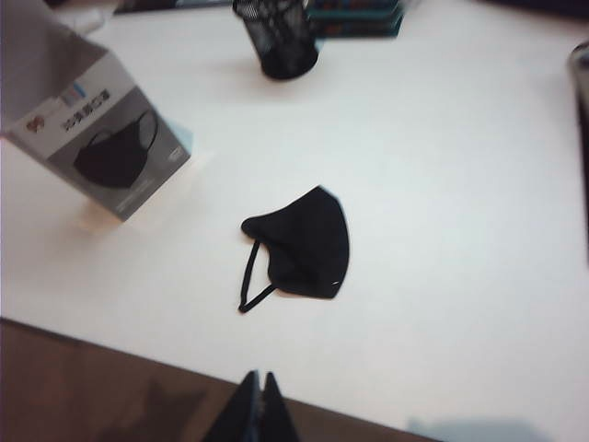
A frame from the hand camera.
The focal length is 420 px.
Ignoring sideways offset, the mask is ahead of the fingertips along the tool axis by 28.7 centimetres.
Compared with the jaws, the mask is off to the right.
